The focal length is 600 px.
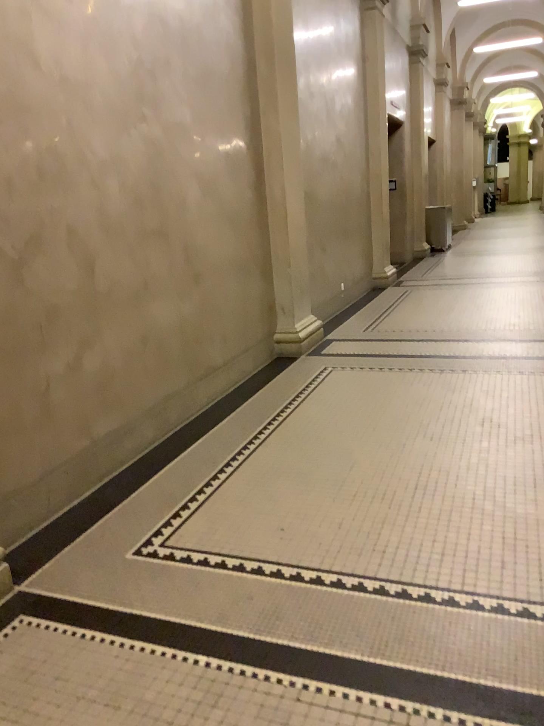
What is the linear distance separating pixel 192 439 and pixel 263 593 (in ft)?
5.62

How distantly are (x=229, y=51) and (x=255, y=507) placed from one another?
364cm

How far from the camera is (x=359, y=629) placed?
196 centimetres

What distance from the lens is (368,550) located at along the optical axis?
2416 millimetres

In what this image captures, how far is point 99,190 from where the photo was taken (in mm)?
3205

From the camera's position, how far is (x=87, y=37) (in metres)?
3.09

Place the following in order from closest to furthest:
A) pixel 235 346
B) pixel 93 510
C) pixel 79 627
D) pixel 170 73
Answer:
pixel 79 627 → pixel 93 510 → pixel 170 73 → pixel 235 346

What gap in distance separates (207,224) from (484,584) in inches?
121

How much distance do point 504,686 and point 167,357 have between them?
272 cm

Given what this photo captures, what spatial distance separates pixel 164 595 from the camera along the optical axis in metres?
2.23

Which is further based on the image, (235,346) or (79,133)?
(235,346)

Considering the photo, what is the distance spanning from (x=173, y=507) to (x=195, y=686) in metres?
1.16

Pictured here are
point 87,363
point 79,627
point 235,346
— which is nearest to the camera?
point 79,627

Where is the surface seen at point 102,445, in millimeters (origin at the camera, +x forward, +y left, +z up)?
(3281, 920, -492)

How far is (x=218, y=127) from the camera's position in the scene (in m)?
4.52

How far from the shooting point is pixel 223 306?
464cm

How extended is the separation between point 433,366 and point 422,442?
5.37 ft

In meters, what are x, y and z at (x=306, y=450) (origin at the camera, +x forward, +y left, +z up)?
(3.44, -0.20, -0.55)

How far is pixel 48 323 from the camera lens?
2.88 m

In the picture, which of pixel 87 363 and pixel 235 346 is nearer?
pixel 87 363

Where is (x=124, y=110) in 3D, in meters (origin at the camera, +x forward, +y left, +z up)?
(3.39, 0.82, 1.38)

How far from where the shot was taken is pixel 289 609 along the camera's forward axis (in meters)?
2.09
